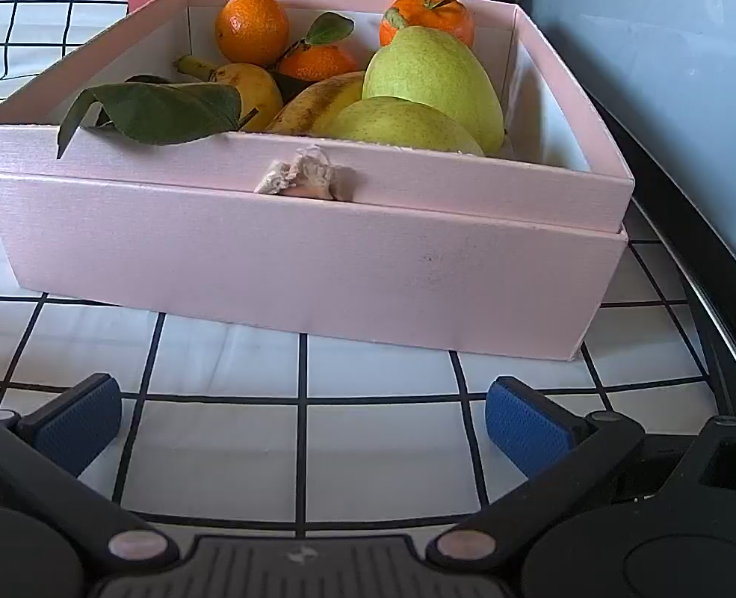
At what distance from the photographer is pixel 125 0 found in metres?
0.349

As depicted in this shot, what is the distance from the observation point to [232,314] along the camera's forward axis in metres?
0.174

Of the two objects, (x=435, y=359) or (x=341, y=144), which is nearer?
(x=341, y=144)

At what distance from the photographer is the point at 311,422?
0.153m

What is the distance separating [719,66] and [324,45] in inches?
7.65

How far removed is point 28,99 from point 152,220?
2.71 inches

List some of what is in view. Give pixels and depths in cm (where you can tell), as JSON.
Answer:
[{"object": "frayed beige tag", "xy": [305, 178], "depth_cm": 14.0}, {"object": "banana", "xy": [319, 105]}, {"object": "box", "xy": [297, 262], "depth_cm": 15.8}]

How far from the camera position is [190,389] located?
0.156 metres

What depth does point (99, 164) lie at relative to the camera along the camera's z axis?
0.460 ft

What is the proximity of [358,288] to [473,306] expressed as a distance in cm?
3.5

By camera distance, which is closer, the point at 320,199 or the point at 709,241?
the point at 320,199

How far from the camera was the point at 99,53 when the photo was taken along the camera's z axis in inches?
7.69

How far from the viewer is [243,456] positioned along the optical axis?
0.466 feet

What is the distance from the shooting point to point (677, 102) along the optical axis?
0.186 meters

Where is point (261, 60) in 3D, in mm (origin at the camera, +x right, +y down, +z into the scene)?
(-54, -125, 268)

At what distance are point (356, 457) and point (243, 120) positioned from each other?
0.480 ft

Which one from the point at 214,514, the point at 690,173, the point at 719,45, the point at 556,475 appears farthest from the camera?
the point at 690,173

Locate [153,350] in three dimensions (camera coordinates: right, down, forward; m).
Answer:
(-0.067, 0.017, 0.165)
